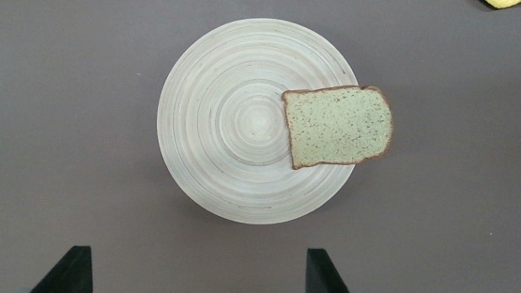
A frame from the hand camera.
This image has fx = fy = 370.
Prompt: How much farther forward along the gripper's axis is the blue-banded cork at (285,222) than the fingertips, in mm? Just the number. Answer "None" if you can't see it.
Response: None

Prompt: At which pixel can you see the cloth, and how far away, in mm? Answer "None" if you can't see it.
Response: None

